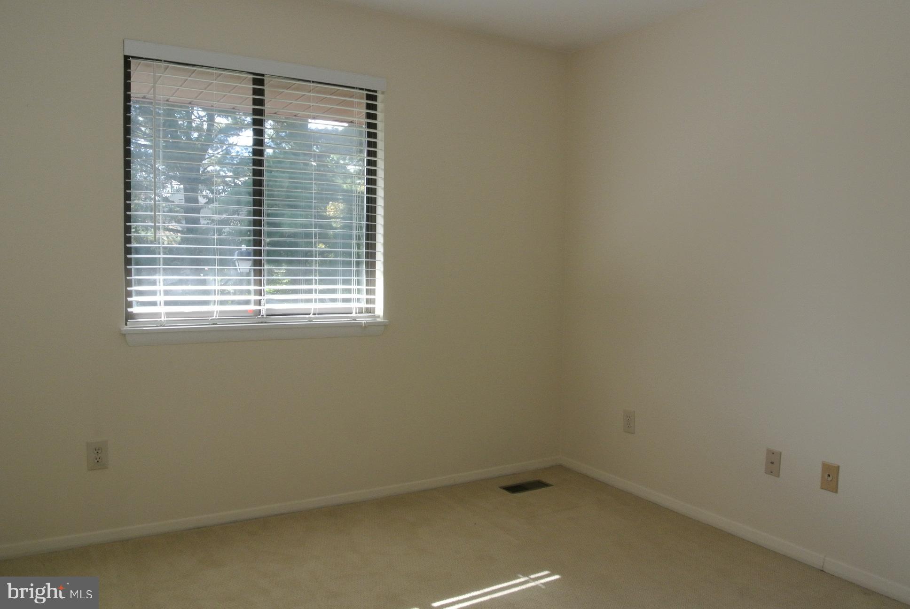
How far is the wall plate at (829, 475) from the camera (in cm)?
271.7
